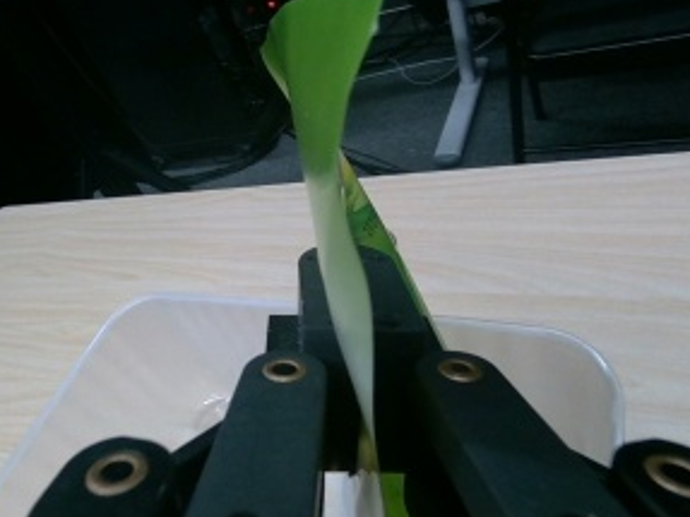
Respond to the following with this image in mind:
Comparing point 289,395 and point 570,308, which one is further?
point 570,308

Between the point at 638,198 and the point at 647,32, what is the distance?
67.4 cm

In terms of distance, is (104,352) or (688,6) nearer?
(104,352)

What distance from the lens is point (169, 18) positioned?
4.564 ft

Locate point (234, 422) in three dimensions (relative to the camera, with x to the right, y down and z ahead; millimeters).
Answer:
(-13, 20, 62)

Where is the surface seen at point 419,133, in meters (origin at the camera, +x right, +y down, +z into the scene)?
(0.220, -0.378, 1.603)

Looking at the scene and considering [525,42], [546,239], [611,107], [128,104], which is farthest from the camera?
[128,104]

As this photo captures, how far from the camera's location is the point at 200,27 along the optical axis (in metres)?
1.411

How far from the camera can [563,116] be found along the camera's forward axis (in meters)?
1.412

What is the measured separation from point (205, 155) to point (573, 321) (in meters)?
1.658

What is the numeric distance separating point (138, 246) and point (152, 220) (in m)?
0.037

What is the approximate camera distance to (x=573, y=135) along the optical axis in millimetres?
1352

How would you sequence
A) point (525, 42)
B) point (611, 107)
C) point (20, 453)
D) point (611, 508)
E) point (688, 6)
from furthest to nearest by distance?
point (611, 107) > point (525, 42) > point (688, 6) > point (20, 453) > point (611, 508)

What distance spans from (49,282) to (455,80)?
5.038 feet

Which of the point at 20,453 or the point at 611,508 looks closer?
the point at 611,508

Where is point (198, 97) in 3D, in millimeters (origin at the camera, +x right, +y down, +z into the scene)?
(-462, -507, 1601)

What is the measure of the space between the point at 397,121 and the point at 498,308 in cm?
144.4

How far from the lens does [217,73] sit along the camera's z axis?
1525mm

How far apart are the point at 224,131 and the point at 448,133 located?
72.0 centimetres

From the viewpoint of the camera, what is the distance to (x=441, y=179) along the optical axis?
1.364 feet

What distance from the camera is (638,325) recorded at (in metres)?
0.285

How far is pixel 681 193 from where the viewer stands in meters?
0.336

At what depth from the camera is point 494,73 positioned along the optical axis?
1.689 metres
